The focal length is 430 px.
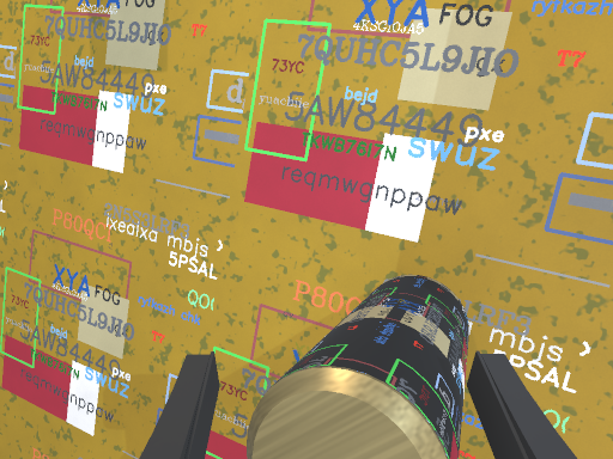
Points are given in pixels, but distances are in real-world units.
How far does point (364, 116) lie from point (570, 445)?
189mm

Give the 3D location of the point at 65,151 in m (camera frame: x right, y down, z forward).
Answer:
(-0.174, -0.057, 0.310)

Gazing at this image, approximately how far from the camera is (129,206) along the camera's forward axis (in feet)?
0.957

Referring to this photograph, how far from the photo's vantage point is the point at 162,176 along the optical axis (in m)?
0.280

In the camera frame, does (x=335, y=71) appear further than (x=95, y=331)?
No

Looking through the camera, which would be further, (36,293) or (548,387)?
(36,293)

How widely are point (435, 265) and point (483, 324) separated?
37 millimetres

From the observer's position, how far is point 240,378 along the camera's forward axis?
0.270 m

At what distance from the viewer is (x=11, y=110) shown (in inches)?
12.90

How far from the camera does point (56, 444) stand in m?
0.340

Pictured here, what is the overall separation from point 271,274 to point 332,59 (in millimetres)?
126

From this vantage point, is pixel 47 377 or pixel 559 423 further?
pixel 47 377

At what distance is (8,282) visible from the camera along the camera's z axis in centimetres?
34.5

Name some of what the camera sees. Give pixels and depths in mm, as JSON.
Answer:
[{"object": "can", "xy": [374, 383], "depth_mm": 100}]

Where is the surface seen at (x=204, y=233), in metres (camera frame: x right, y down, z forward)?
(-0.064, 0.003, 0.271)

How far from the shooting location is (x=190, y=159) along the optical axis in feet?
0.886

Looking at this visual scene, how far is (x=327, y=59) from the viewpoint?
23.2 cm

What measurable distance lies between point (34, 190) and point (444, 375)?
326 mm
